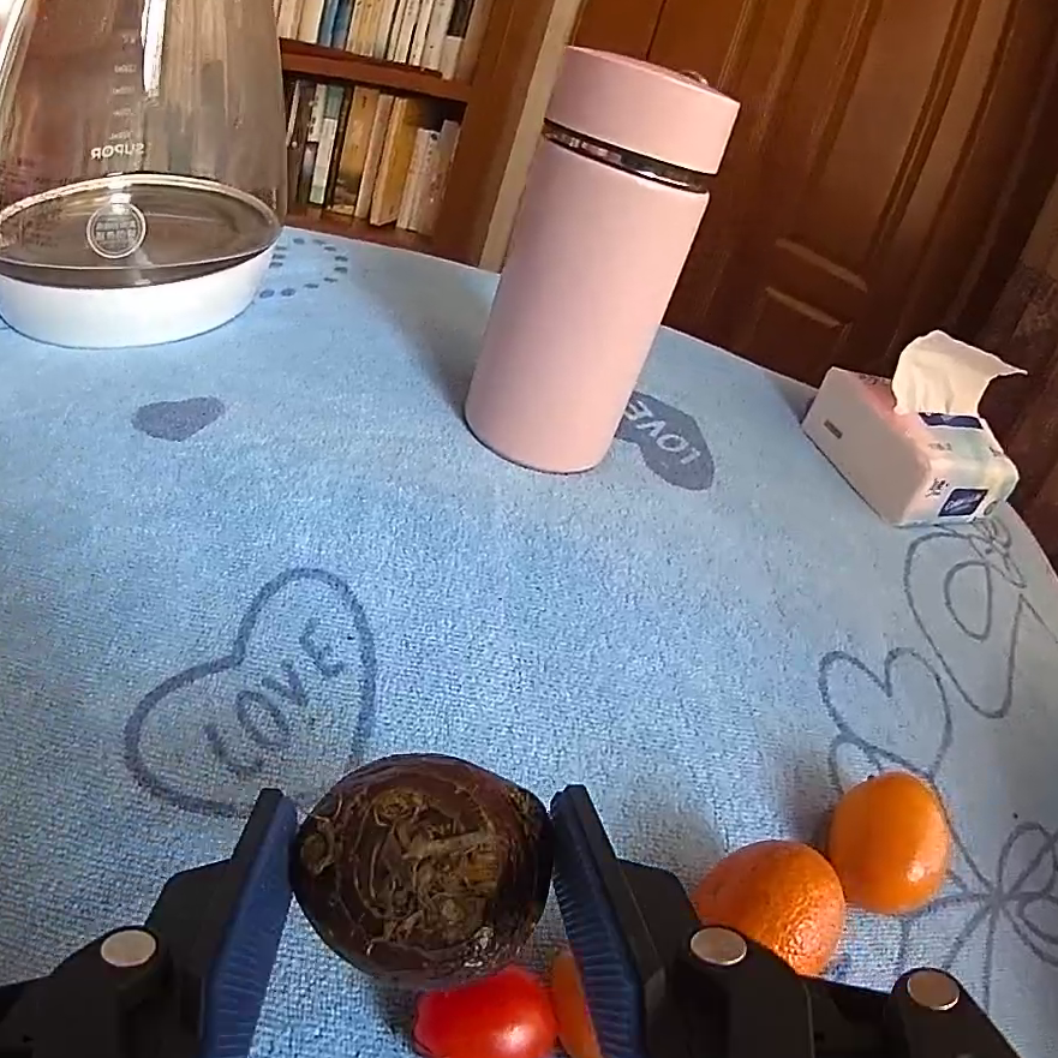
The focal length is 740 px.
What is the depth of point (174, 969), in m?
0.072
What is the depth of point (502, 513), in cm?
25.9
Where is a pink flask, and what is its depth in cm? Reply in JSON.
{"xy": [605, 258], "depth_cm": 22.7}
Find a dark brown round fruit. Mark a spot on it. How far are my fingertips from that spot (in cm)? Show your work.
Where the fingertips would meet: at (421, 809), depth ≈ 13.1 cm
Dark brown round fruit: at (422, 883), depth ≈ 10.1 cm
Ahead = object depth − fingertip depth = 10.1 − 13.1 = -3.0 cm
Right of the fingertips ≈ 0.0 cm
Down from the fingertips ≈ 0.4 cm
Total distance = √(ahead² + right² + down²) = √((-3.0)² + 0.0² + 0.4²) = 3.0 cm
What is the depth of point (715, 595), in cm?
25.6
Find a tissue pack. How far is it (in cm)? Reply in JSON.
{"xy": [916, 438], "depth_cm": 31.7}
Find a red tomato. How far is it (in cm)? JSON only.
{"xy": [485, 1029], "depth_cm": 12.2}
